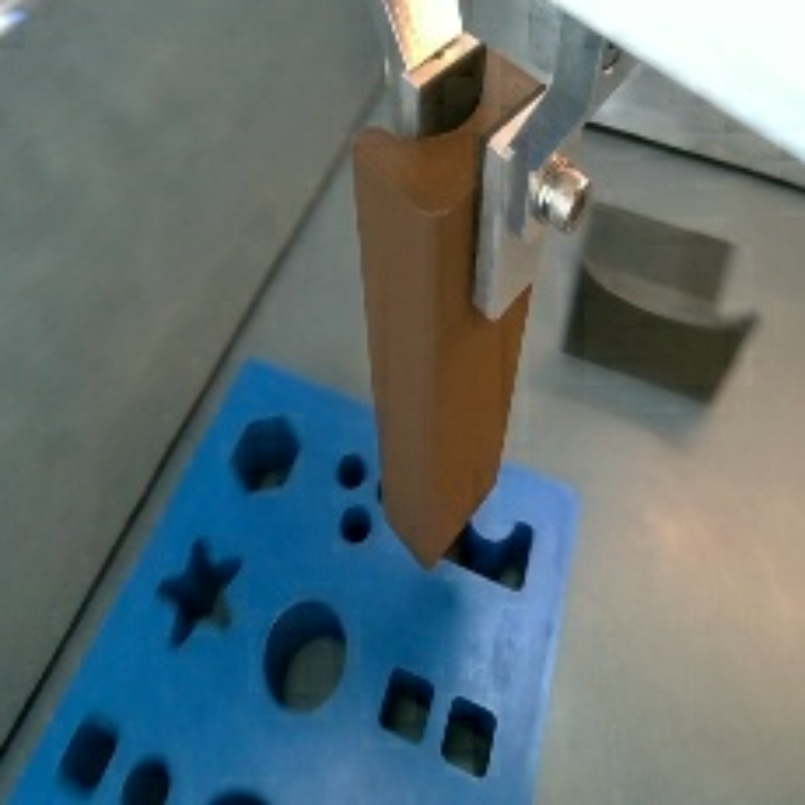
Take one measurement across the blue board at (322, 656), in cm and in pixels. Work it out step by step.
Real span ≈ 22.5 cm
Edge pixels: (132, 580), (537, 744)
Apparent span = √((537 − 132)² + (744 − 580)²) = 437 px
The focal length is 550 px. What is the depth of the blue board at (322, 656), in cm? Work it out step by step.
Depth = focal length × real span / apparent span = 550 × 22.5 / 437 = 28.3 cm
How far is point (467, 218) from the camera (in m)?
0.132
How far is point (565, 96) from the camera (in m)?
0.102
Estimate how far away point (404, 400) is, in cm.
17.6
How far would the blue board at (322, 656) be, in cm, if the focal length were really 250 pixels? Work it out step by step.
Depth = focal length × real span / apparent span = 250 × 22.5 / 437 = 12.9 cm
